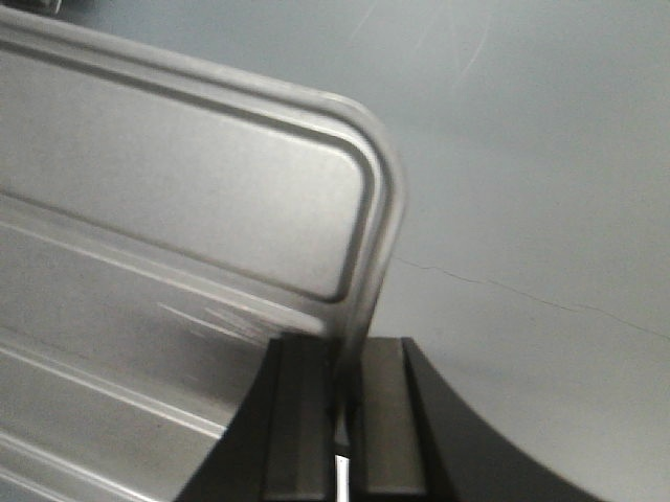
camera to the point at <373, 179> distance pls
The point at <373, 179> lies at roughly 4.1 in from the camera.
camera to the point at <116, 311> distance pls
The point at <116, 311> lies at roughly 5.0 in from the camera.
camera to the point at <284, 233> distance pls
The point at <284, 233> lies at roughly 4.4 in from the camera.
